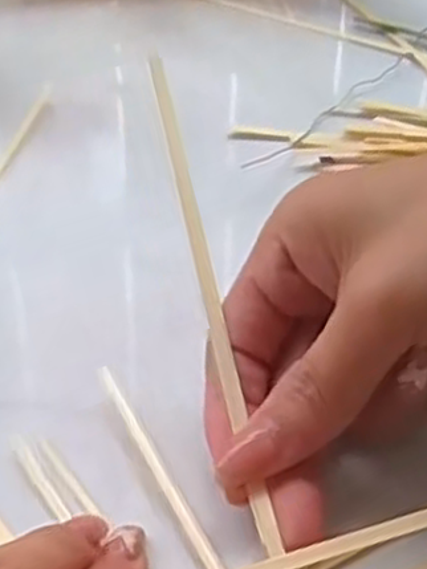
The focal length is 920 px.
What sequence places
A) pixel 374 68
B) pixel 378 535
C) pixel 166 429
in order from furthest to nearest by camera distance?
pixel 374 68 > pixel 166 429 > pixel 378 535

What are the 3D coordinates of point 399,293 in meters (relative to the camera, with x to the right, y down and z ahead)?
(0.039, 0.002, 0.192)

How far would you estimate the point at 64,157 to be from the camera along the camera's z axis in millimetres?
336

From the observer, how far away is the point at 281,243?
0.223 metres

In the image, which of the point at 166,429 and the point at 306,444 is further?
the point at 166,429

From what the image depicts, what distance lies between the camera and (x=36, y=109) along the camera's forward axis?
36.5cm

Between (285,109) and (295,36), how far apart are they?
0.247 ft

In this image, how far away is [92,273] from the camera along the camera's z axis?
0.289 m

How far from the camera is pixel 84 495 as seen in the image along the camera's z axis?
8.82 inches

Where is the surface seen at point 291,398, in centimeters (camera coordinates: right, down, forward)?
(1.8, 2.6, 21.1)

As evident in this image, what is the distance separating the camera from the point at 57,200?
316mm

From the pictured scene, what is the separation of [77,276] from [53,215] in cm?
3.2

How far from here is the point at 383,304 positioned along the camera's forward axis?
19.4cm

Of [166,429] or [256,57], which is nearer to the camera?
[166,429]

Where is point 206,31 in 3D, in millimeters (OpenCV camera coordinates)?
(-3, -119, 438)

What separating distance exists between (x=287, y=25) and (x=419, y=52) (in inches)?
2.72

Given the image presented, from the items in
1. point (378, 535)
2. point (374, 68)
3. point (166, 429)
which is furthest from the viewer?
point (374, 68)

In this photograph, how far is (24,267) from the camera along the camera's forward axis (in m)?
0.291

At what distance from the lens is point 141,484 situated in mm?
228

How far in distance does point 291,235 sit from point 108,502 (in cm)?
7.6

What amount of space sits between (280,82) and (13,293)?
175mm

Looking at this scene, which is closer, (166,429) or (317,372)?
(317,372)

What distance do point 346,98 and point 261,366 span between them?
0.187 meters
